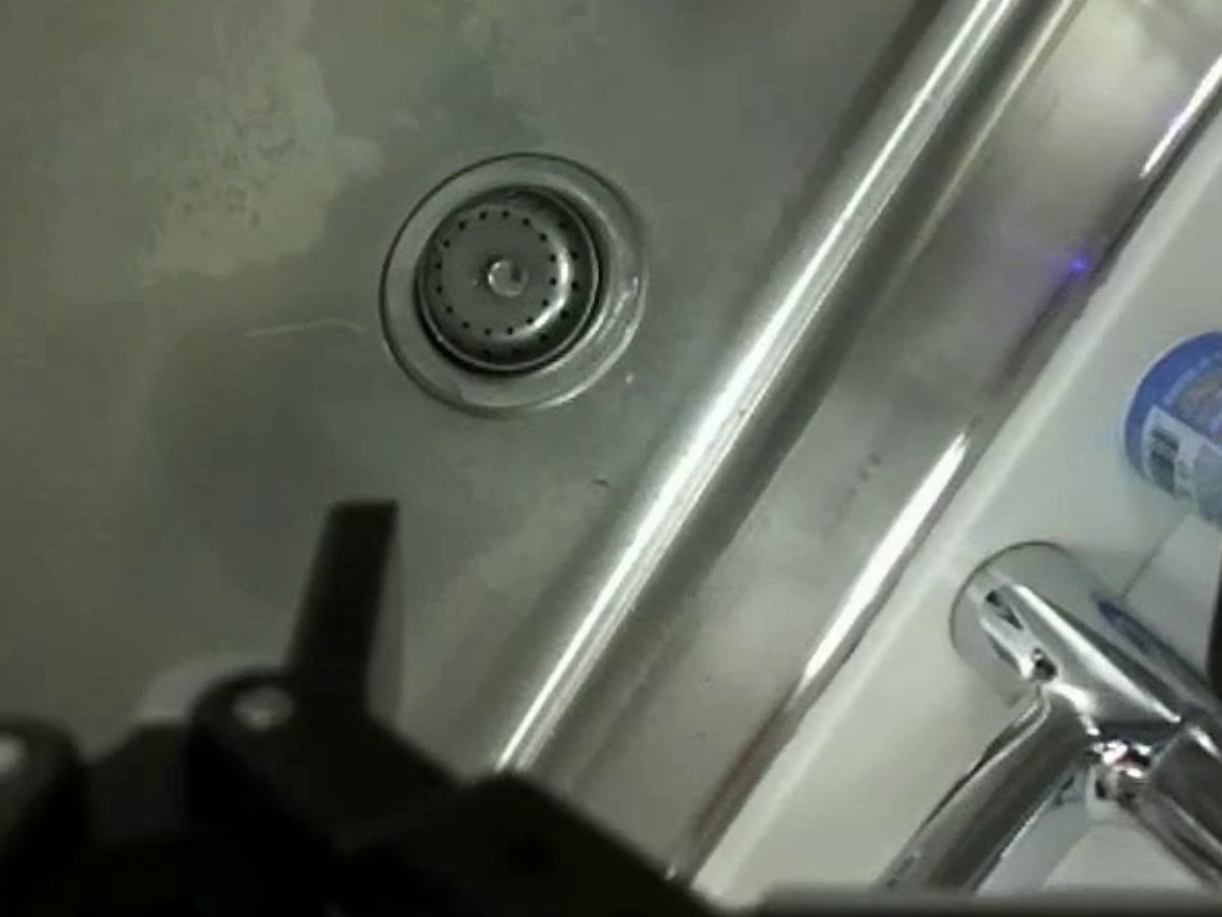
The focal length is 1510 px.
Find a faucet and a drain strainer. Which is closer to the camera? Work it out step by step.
Faucet: at (1117, 748), depth ~ 51.0 cm
Drain strainer: at (512, 288), depth ~ 66.2 cm
Depths: 51.0 < 66.2
Closer to the camera: faucet
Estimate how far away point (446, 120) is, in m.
0.622
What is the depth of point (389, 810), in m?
0.098
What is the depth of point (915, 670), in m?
0.609
